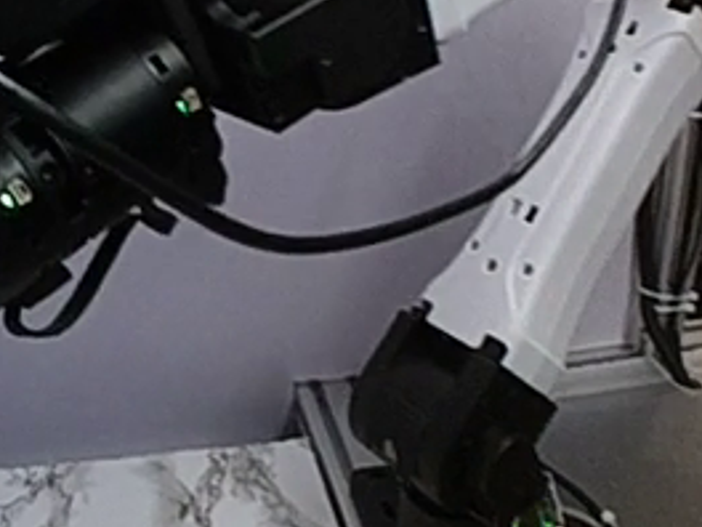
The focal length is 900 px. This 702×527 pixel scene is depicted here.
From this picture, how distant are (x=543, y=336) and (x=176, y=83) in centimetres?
21.8

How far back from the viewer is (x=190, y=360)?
2.065 feet

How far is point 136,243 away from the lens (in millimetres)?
586

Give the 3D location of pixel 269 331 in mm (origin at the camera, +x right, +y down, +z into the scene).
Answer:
(-58, 48, 635)

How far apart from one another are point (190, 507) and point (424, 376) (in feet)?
0.65

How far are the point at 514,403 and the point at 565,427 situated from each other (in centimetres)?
23.3

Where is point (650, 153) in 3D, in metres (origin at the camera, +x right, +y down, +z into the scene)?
(0.142, -0.051, 0.409)

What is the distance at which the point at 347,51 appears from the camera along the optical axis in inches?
10.20

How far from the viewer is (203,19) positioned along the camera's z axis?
24.9cm

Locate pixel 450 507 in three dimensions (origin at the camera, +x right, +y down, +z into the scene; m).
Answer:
(0.047, 0.110, 0.398)

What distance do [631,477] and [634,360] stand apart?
153 millimetres

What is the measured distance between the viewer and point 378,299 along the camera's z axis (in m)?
0.65

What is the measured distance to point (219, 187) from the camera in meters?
0.28

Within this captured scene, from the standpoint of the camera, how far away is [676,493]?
21.17 inches

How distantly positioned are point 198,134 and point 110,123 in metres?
0.03

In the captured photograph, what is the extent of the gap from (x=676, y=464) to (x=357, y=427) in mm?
264

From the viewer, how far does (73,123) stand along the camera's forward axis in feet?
0.75

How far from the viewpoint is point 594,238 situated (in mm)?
407
